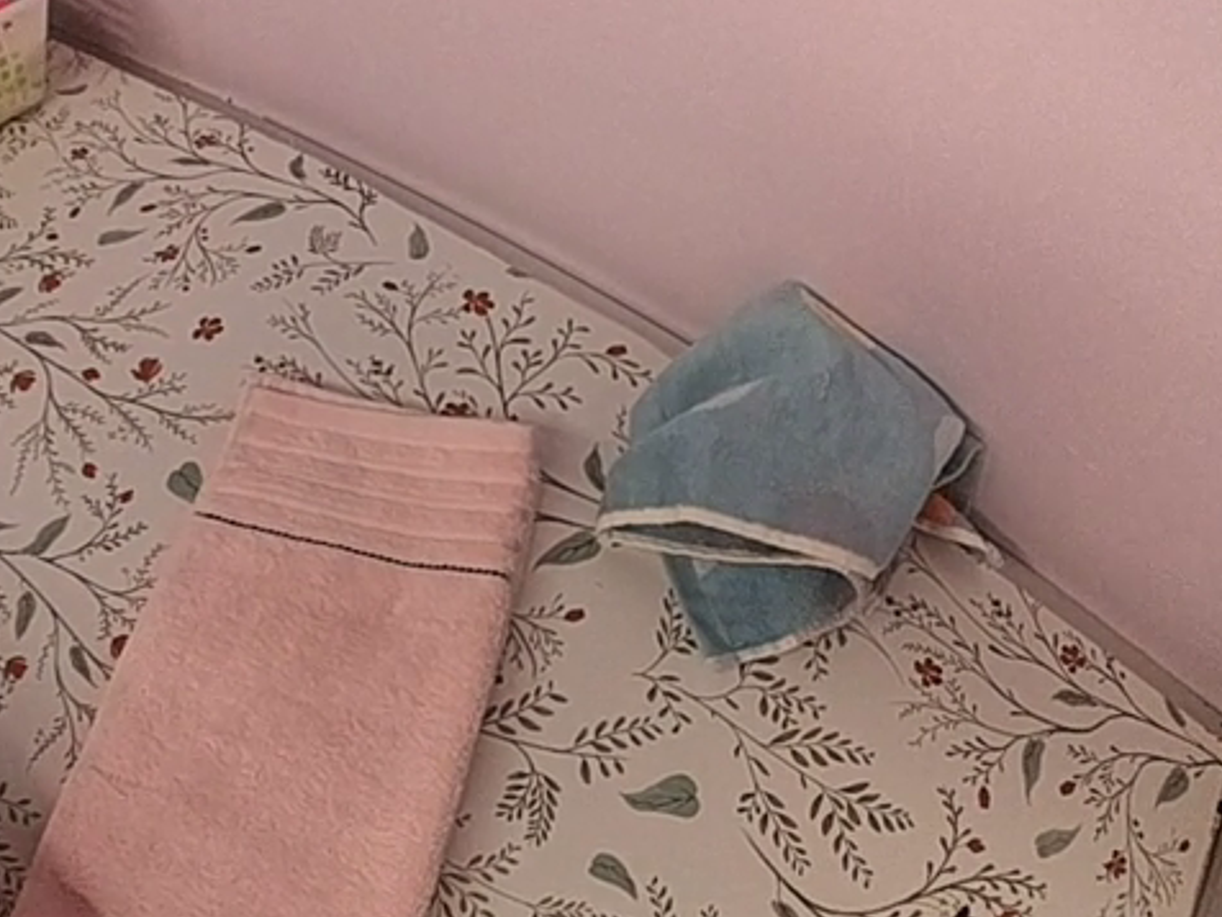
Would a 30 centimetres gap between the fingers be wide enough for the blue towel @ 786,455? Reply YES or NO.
YES
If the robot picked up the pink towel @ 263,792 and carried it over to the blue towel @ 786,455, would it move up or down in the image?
up
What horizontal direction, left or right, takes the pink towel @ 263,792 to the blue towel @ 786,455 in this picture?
right
